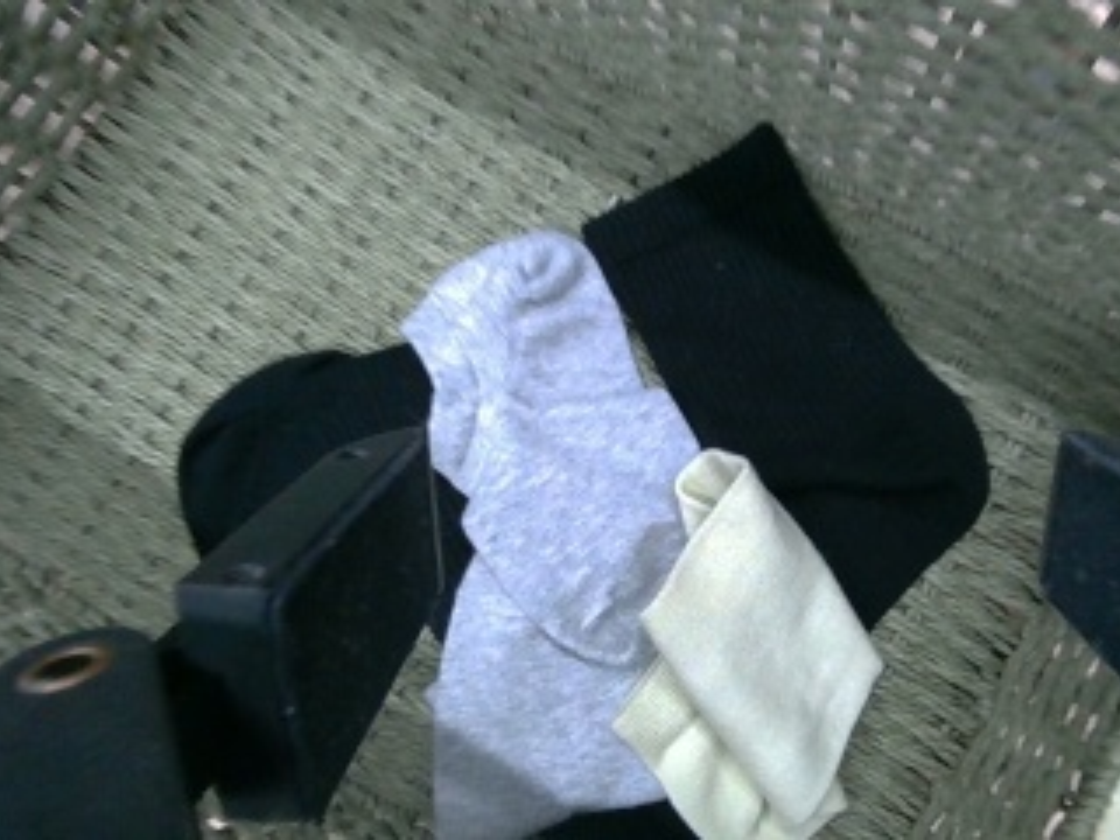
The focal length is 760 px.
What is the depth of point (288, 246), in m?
0.270
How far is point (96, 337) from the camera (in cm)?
26.9
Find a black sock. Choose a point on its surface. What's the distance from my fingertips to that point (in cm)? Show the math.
Where the fingertips would meet: at (730, 464), depth ≈ 11.2 cm
Black sock: at (803, 390), depth ≈ 24.3 cm
Forward = object depth − fingertip depth = 24.3 − 11.2 = 13.1 cm
Right of the fingertips ≈ 3.3 cm
Down from the fingertips ≈ -1.6 cm
Total distance = √(forward² + right² + down²) = √(13.1² + 3.3² + (-1.6)²) = 13.6 cm
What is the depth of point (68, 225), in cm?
27.6
